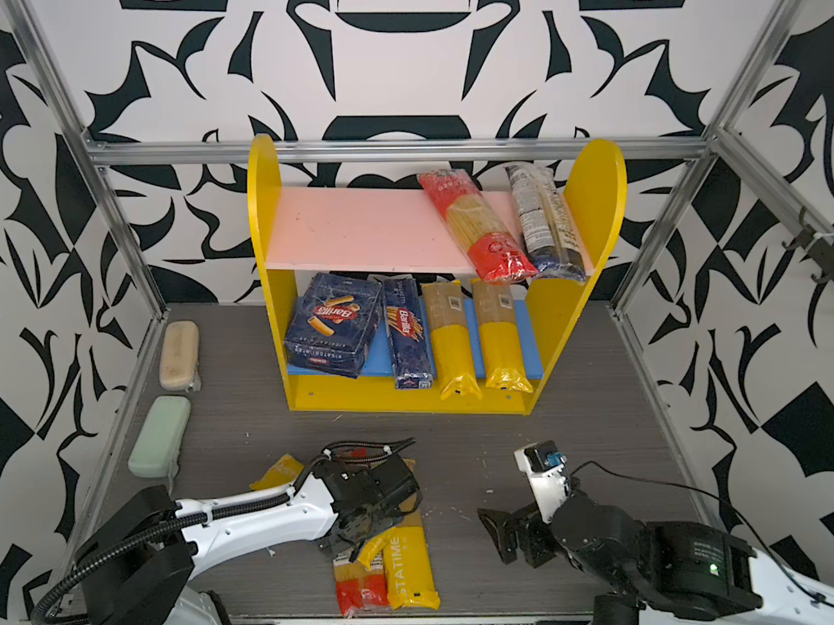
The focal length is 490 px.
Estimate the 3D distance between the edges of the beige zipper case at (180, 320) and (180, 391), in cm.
17.8
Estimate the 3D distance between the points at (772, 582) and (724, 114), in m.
0.825
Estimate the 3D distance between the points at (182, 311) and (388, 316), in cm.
58.7
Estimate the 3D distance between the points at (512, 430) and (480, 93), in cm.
64.7
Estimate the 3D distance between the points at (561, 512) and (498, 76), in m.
0.748
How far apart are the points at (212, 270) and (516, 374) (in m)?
0.751
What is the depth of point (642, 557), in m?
0.483
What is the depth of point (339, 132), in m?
0.946
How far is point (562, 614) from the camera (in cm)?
78.6
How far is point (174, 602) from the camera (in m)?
0.504
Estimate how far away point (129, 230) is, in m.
1.094
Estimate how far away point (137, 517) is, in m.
0.443
